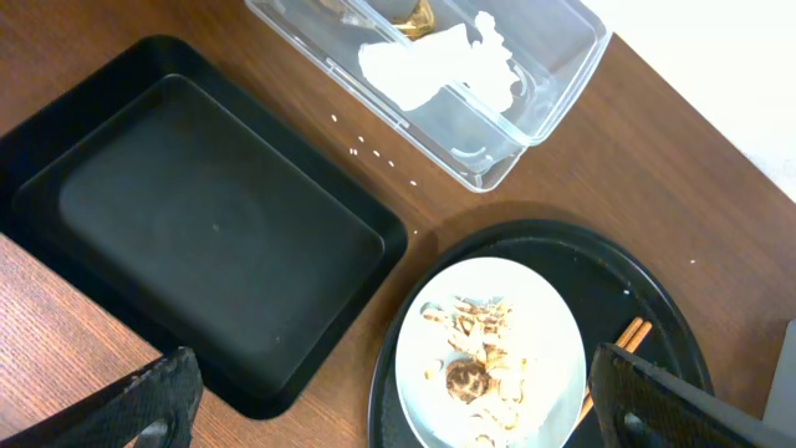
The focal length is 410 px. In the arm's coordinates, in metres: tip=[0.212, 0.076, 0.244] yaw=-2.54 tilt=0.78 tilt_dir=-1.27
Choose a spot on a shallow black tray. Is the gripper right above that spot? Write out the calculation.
Shallow black tray: at (183, 209)
Going straight down, the gripper lands at: (308, 346)
Offset right in the image: about -0.109 m
Offset up in the image: about 0.106 m
Image right, in the arm's axes = (cos(yaw), sin(yaw)) = (cos(-2.54), sin(-2.54)) = (-0.824, -0.566)
Image up, in the arm's axes = (-sin(yaw), cos(yaw)) = (0.566, -0.824)
Move = offset right * image right + offset up * image up = -0.109 * (-0.824, -0.566) + 0.106 * (0.566, -0.824) = (0.150, -0.026) m
Target = tip + move = (0.212, 0.076) + (0.150, -0.026) = (0.362, 0.050) m
Length of the move = sqrt(0.150^2 + (-0.026)^2) = 0.152 m
Lined up (within 0.02 m)? 0.152 >= 0.02, so no
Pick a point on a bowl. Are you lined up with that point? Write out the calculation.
Bowl: at (493, 280)
Going straight down, the gripper lands at: (308, 346)
Offset right in the image: about 0.163 m
Offset up in the image: about 0.061 m
Image right, in the arm's axes = (cos(yaw), sin(yaw)) = (cos(-2.54), sin(-2.54)) = (-0.824, -0.566)
Image up, in the arm's axes = (-sin(yaw), cos(yaw)) = (0.566, -0.824)
Move = offset right * image right + offset up * image up = 0.163 * (-0.824, -0.566) + 0.061 * (0.566, -0.824) = (-0.100, -0.143) m
Target = tip + move = (0.212, 0.076) + (-0.100, -0.143) = (0.112, -0.067) m
Length of the move = sqrt((-0.100)^2 + (-0.143)^2) = 0.174 m
Lined up (within 0.02 m)? 0.174 >= 0.02, so no
